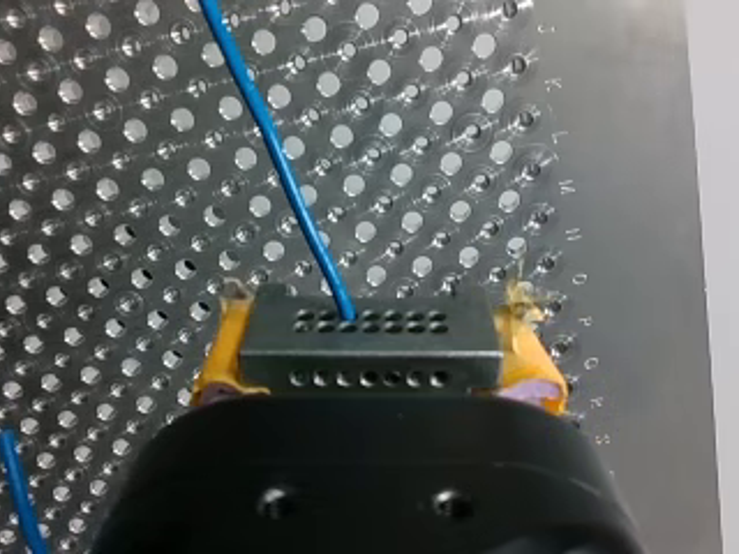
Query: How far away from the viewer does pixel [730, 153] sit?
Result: around 285 mm
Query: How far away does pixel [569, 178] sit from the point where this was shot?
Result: around 277 mm
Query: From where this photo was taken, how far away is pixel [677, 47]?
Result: around 257 mm
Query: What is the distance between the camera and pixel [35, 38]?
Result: around 269 mm
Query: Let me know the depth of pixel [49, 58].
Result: around 272 mm
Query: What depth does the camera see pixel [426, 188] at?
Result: around 281 mm
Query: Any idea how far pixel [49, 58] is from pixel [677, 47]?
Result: around 239 mm
